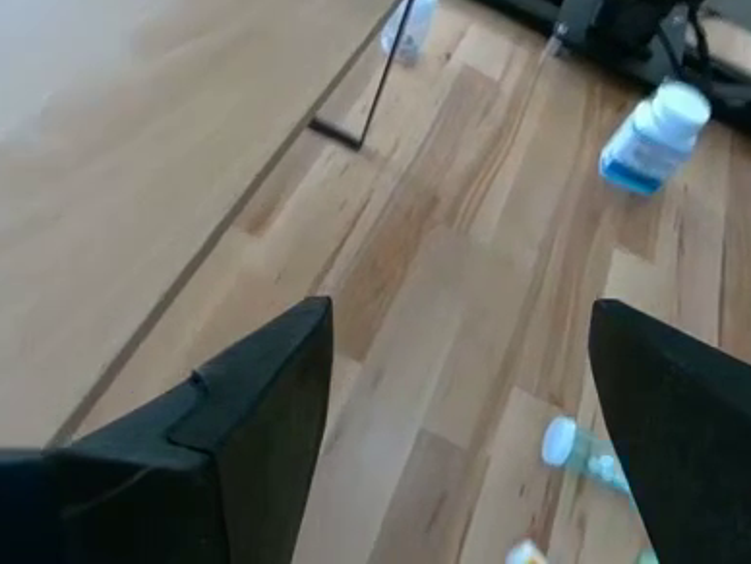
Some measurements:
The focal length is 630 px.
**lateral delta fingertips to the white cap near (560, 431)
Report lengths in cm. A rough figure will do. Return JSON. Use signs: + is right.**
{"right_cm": 7}

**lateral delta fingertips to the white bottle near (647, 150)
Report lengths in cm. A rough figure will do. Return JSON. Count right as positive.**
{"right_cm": 16}

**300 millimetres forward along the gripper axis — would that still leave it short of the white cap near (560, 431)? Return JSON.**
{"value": false}

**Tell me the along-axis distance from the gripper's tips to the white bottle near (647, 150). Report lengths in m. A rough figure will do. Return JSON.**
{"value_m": 0.37}

